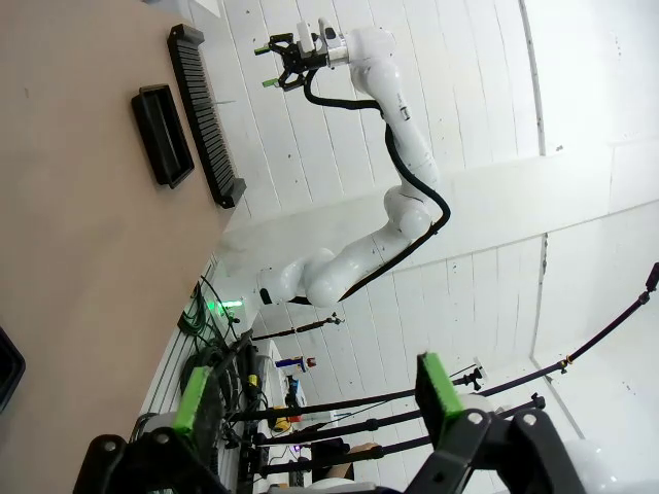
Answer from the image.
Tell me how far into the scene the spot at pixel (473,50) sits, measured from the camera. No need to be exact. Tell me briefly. I'd estimate 1.8 m.
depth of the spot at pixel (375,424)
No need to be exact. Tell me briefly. Roughly 1.0 m from the viewpoint.
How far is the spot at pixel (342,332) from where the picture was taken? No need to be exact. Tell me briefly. Its depth is about 2.6 m.
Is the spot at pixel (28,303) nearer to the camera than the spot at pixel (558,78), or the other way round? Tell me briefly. The spot at pixel (28,303) sits closer.
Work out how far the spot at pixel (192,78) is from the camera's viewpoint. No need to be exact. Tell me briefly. Maybe 0.8 m.
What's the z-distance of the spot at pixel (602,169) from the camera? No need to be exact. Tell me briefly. Depth: 2.1 m.
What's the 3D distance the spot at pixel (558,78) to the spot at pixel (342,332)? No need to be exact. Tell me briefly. It's about 2.3 m.
